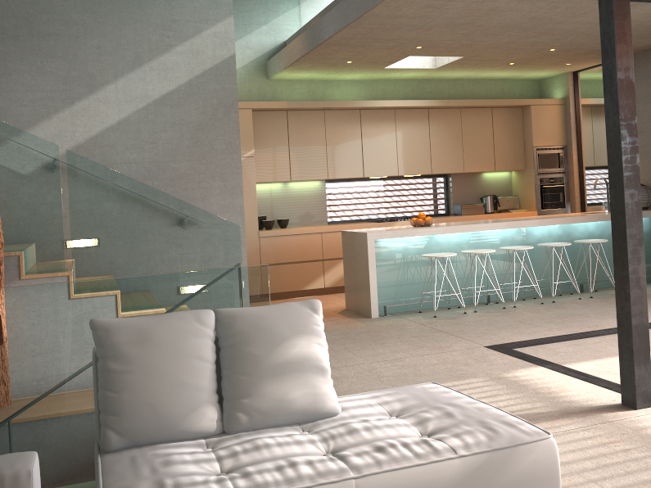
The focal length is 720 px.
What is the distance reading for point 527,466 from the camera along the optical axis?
2.61m

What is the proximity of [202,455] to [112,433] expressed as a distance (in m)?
0.37

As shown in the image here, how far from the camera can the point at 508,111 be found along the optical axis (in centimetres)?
1065

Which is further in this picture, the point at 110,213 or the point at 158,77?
the point at 158,77

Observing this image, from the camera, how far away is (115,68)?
6715mm

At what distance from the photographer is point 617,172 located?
13.4ft

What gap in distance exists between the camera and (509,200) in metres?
11.0

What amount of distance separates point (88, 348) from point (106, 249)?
7.08 feet

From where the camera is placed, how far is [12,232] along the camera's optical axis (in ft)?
17.4

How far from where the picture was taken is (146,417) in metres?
2.81

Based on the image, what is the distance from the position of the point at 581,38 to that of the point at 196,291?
20.8 ft

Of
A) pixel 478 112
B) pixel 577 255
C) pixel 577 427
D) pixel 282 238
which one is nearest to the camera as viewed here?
pixel 577 427

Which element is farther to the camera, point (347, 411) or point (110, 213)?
point (110, 213)

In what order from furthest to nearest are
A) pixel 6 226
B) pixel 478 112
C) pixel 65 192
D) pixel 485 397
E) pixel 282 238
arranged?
pixel 478 112
pixel 282 238
pixel 65 192
pixel 6 226
pixel 485 397

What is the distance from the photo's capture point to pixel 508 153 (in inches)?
420

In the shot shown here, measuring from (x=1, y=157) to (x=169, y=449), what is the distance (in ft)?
10.8

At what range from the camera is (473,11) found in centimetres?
657

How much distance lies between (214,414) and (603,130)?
990 centimetres

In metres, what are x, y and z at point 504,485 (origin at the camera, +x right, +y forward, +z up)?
(0.63, 2.58, -0.84)

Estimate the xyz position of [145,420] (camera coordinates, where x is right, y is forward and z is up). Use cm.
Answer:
(-68, 281, -66)

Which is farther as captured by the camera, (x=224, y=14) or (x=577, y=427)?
(x=224, y=14)

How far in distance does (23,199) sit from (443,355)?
133 inches

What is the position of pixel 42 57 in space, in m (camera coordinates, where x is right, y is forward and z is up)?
(-2.56, 6.51, 1.69)
